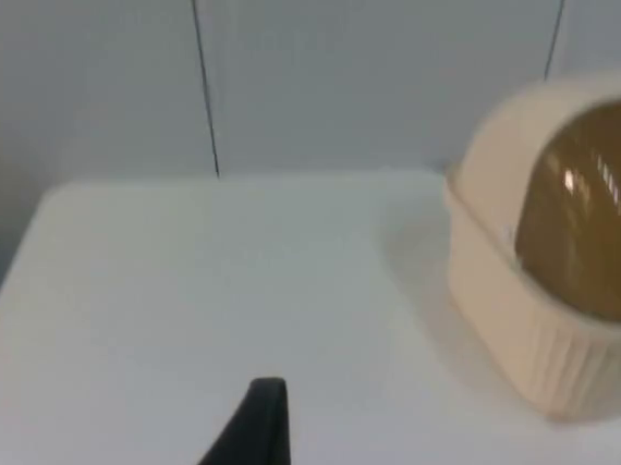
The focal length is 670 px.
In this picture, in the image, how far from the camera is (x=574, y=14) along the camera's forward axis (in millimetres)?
750

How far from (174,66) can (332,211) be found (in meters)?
0.245

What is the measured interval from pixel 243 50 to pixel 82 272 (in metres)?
0.300

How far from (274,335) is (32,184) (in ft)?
1.371

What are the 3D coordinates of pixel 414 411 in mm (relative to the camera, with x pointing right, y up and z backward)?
(87, -149, -558)

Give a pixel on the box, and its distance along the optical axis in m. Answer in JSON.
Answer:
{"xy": [528, 332], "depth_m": 0.516}

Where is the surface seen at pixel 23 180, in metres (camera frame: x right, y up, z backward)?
(-0.362, 0.066, -0.846)

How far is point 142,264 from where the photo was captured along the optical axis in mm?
719

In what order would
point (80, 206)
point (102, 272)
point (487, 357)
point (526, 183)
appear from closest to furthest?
point (526, 183) < point (487, 357) < point (102, 272) < point (80, 206)

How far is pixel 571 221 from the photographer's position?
48.7cm

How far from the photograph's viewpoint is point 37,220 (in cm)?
78.8

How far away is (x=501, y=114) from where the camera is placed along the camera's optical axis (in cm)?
54.9

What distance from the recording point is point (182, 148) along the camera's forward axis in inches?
32.61

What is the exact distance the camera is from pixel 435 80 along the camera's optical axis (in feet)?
2.584

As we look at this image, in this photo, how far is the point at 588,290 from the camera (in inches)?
19.04

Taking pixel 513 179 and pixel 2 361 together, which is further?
pixel 2 361

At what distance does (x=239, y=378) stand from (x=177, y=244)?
0.214m

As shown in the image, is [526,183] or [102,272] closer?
[526,183]
